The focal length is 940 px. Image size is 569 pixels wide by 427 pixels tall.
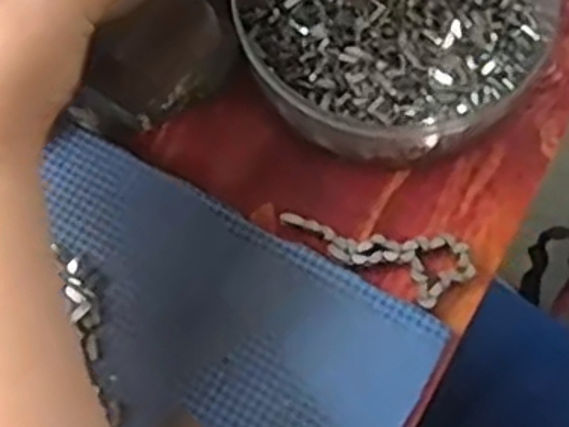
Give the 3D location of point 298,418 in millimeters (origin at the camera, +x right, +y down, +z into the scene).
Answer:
(6, 80, 382)

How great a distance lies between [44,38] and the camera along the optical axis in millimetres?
309

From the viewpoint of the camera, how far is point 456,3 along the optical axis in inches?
16.61

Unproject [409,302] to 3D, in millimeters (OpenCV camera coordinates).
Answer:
(51, 35, 389)

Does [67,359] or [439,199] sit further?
[439,199]

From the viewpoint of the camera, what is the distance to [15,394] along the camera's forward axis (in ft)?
0.912

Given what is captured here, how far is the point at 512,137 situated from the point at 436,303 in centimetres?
8.5

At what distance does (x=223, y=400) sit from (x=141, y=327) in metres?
0.044

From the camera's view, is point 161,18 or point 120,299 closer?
point 161,18

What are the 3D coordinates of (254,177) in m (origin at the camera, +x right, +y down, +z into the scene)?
(-0.013, -0.016, 0.421)

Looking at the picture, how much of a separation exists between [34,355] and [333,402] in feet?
0.449

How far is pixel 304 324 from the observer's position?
0.389 metres

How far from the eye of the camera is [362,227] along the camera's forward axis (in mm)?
410

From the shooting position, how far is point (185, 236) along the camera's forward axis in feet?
1.314

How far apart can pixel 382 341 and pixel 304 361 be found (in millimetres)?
32

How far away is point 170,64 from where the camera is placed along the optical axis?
0.352m

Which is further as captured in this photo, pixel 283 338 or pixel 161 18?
pixel 283 338

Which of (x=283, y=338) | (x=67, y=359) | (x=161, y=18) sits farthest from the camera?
(x=283, y=338)

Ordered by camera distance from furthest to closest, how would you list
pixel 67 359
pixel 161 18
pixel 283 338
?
1. pixel 283 338
2. pixel 161 18
3. pixel 67 359

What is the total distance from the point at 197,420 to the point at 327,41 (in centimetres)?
16.8

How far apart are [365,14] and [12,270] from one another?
0.205 metres

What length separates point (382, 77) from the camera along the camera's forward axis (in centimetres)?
41.3

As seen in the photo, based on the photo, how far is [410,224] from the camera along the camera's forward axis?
0.408 m
